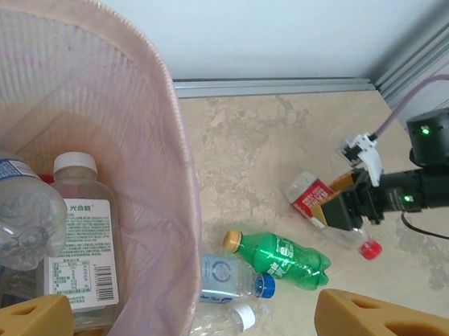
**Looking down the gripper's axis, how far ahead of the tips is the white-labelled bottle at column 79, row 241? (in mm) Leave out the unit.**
145

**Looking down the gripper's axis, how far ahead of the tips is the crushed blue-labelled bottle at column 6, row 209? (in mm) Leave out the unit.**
109

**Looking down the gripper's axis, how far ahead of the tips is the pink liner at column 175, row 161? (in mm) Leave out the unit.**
91

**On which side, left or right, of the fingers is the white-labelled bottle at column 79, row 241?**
left

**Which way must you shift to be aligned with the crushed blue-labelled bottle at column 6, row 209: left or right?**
left

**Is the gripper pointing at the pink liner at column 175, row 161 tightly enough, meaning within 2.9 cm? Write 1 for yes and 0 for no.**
1

